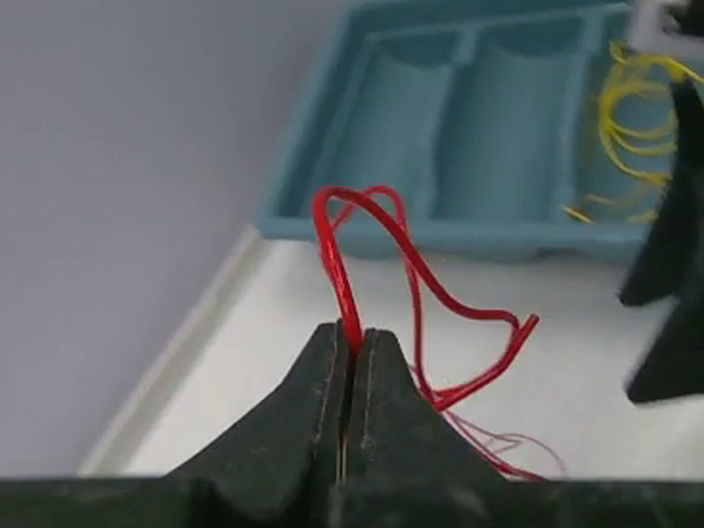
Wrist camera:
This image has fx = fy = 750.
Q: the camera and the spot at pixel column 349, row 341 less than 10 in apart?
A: Yep.
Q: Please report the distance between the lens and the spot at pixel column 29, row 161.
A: About 22.8 in from the camera.
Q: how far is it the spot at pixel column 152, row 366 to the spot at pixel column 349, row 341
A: ~24.9 in
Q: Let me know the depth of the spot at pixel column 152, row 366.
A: Estimated at 28.7 in.
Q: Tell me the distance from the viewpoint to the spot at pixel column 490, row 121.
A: 27.5 in from the camera.
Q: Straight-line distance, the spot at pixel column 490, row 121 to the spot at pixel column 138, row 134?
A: 12.5 in or so.
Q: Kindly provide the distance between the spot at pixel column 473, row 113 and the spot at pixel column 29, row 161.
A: Looks like 15.0 in.
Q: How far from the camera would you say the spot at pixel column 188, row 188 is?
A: 27.6 in or so.
